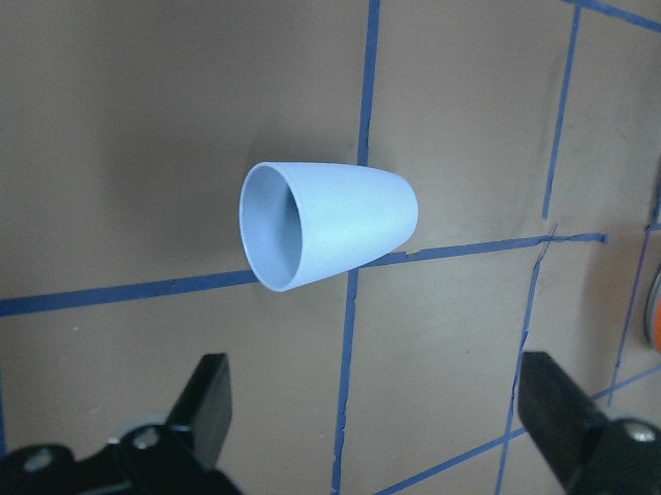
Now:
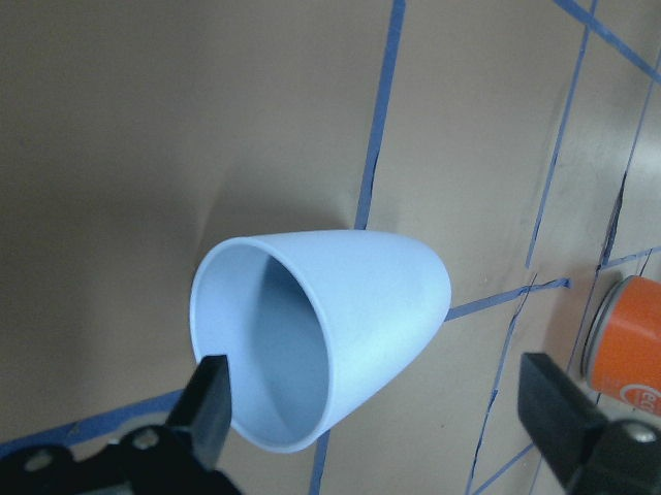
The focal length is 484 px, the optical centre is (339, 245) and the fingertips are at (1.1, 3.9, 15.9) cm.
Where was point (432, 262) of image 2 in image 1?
[403, 190]
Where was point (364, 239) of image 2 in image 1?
[346, 170]
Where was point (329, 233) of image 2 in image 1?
[323, 164]
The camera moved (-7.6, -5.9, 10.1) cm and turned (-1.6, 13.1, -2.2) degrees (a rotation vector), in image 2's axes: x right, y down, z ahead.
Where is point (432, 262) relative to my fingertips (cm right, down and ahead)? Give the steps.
Same point in image 1: (403, 190)
Lens distortion: small
Without the rotation = (403, 190) rotated by (1.6, -13.1, 2.2) degrees = (294, 177)
Shift in x = 294 - 432 = -138 px
Pixels from centre = 294 - 339 = -45 px
Depth = (focal length * move right - pixels from centre * move ahead) / shift = (484 * (-7.6) - (-45) * 10.1) / (-138) = (-3678.4 - (-454.5)) / (-138) = -3223.9 / (-138) = 23.4 cm
Right of the camera = (x - centre x) * depth / focal length = (432 - 339) * 23.4 / 484 = 4.5 cm
Down from the camera = (y - centre y) * depth / focal length = (262 - 245) * 23.4 / 484 = 0.8 cm
Offset = (right, down, depth) - fingertips = (4.5, 0.8, 23.4) - (1.1, 3.9, 15.9) = (3.4, -3.1, 7.5) cm
If I closed now, would that point be between the fingertips? no
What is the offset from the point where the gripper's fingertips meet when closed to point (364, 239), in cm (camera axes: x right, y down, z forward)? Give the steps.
Same point in image 1: (346, 170)
Lens distortion: small
Without the rotation = (346, 170) rotated by (1.6, -13.1, 2.2) degrees = (237, 152)
Shift in x = 237 - 364 = -127 px
Pixels from centre = 237 - 339 = -102 px
Depth = (focal length * move right - pixels from centre * move ahead) / shift = (484 * (-7.6) - (-102) * 10.1) / (-127) = (-3678.4 - (-1030.2)) / (-127) = -2648.2 / (-127) = 20.9 cm
Right of the camera = (x - centre x) * depth / focal length = (364 - 339) * 20.9 / 484 = 1.1 cm
Down from the camera = (y - centre y) * depth / focal length = (239 - 245) * 20.9 / 484 = -0.3 cm
Offset = (right, down, depth) - fingertips = (1.1, -0.3, 20.9) - (1.1, 3.9, 15.9) = (0.0, -4.2, 5.0) cm
If I closed now, would that point be between the fingertips? no
